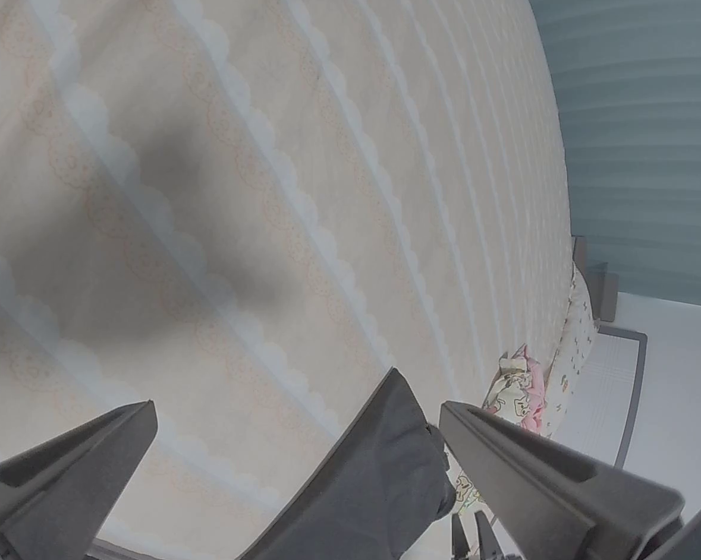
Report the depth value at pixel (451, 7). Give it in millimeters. about 306 mm
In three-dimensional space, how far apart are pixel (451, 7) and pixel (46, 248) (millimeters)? about 478 mm
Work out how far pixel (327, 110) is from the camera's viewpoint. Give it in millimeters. about 189 mm
